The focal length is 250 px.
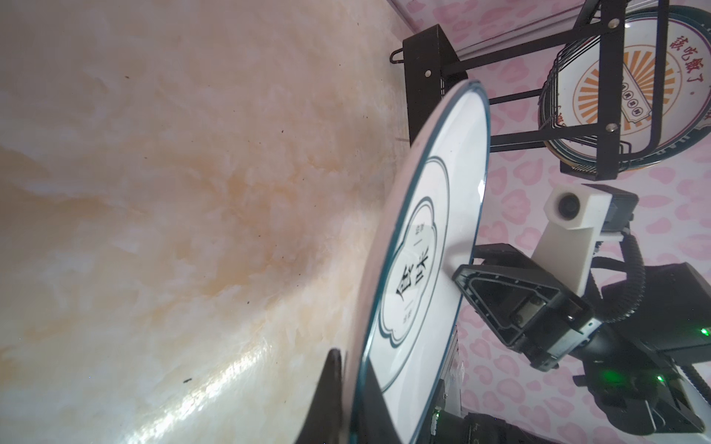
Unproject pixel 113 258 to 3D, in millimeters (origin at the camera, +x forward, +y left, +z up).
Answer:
(120, 112, -16)

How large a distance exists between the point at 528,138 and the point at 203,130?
1.140ft

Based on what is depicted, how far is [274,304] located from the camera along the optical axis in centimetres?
19.9

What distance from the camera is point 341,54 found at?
0.902 feet

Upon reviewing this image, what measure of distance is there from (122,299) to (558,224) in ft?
1.003

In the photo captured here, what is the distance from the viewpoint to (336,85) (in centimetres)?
26.7

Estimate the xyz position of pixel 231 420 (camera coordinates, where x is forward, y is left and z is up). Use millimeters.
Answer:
(168, 78, -126)

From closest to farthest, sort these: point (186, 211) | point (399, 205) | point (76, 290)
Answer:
point (399, 205) → point (76, 290) → point (186, 211)

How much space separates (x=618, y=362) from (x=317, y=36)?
1.333 ft

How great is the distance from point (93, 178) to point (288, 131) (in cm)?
13.0

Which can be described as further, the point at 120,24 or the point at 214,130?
the point at 214,130

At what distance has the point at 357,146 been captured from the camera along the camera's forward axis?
30.1 cm

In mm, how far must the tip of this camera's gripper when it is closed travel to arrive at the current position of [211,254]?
111

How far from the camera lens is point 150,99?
0.132m

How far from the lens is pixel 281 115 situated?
20.5cm

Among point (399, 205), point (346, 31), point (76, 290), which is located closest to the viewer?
point (399, 205)

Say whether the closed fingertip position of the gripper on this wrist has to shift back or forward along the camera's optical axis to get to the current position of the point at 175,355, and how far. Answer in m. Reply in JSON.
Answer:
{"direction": "forward", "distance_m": 0.047}

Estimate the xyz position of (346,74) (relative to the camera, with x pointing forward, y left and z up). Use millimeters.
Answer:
(283, 0, 157)

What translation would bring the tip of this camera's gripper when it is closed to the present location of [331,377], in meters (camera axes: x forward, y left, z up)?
(-0.017, 0.004, 0.006)

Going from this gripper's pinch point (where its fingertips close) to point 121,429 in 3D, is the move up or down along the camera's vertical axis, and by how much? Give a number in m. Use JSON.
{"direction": "down", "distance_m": 0.044}

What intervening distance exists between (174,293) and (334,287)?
15.2 cm

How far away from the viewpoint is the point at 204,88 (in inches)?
6.09

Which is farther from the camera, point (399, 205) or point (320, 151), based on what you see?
point (320, 151)

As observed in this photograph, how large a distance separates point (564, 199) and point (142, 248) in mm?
305

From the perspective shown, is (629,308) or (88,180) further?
(629,308)

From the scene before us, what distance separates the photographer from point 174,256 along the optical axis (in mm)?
141

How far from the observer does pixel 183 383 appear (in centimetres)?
14.4
